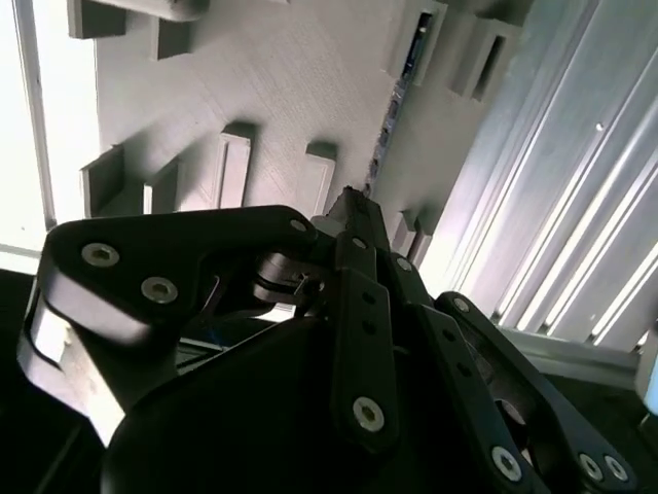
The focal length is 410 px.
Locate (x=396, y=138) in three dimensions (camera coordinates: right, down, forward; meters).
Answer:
(0.038, -0.059, 0.228)

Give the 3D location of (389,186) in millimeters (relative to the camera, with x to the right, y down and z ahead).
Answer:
(37, -34, 243)

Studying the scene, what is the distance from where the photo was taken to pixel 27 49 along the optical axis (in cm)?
21.5

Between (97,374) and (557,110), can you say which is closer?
(97,374)

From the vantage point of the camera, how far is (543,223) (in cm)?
25.9

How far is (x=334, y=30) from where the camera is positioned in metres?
0.202

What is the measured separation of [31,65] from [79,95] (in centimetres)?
2.7

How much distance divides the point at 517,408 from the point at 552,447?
0.014 m

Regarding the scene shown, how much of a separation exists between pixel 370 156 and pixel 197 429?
196 millimetres

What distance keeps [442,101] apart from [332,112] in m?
0.059

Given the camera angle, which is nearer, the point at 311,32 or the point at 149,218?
the point at 149,218

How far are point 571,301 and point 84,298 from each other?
0.309 m

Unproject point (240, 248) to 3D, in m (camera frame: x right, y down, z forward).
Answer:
(-0.021, 0.001, 0.100)

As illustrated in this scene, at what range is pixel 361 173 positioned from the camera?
9.42 inches

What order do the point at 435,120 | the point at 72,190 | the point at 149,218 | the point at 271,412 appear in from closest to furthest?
1. the point at 271,412
2. the point at 149,218
3. the point at 435,120
4. the point at 72,190

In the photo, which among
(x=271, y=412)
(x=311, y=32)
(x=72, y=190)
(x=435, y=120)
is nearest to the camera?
(x=271, y=412)

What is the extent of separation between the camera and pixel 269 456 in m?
0.060

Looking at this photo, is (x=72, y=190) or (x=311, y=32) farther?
(x=72, y=190)

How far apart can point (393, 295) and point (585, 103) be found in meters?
0.186

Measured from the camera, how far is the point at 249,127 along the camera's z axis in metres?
0.227

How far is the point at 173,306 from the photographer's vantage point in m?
0.074

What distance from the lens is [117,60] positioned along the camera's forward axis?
21.1cm

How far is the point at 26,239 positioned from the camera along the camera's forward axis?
0.909 ft
